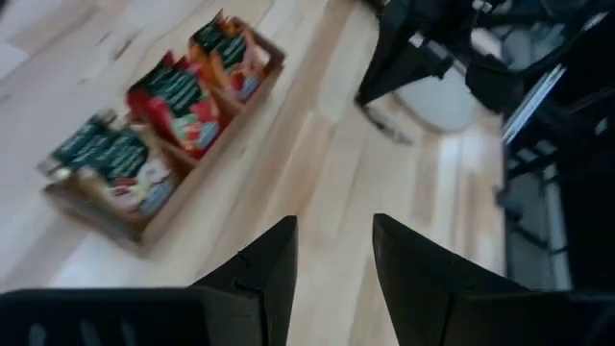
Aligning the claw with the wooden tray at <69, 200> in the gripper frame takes 17.1 centimetres to the left and 3.0 centimetres down.
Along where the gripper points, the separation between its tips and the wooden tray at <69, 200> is 9.1 centimetres.
